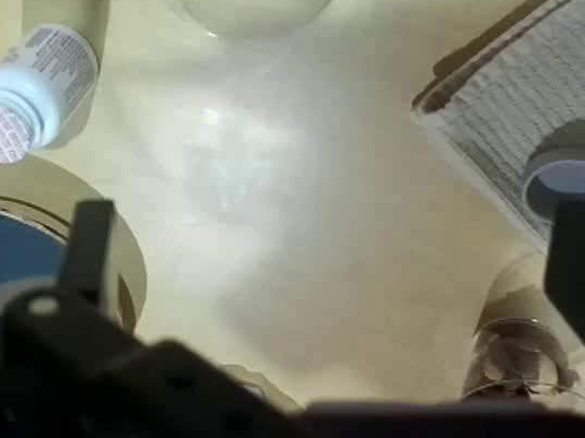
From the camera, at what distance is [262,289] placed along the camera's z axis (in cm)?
54.4

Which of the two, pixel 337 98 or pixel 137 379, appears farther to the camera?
pixel 337 98

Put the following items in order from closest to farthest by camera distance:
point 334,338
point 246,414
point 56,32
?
point 246,414, point 56,32, point 334,338

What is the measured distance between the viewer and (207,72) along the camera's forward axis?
450 millimetres

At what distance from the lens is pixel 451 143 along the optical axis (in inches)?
16.76

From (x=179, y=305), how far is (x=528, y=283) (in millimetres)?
227

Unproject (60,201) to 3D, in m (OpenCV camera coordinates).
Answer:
(-0.155, -0.011, 0.524)

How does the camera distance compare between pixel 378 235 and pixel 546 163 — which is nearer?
pixel 546 163

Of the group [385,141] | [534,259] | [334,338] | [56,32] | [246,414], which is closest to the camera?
[246,414]

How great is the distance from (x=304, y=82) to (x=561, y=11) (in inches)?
5.25

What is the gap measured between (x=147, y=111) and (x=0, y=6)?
0.347ft

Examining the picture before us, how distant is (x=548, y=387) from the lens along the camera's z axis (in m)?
0.503

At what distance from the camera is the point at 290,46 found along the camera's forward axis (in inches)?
17.06

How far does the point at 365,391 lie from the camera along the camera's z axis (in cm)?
58.6

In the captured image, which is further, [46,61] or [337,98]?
[337,98]

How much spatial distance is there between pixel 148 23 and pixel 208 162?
9.5 centimetres

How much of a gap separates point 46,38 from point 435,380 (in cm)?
34.1

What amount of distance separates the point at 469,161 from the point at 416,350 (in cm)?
16.8

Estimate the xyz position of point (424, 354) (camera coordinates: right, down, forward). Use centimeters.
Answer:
(8.5, 8.8, 55.5)

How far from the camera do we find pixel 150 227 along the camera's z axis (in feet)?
1.727

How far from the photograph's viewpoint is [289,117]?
0.461 metres

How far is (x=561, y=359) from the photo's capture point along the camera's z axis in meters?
0.497

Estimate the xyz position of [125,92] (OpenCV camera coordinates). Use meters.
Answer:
(-0.100, -0.075, 0.466)
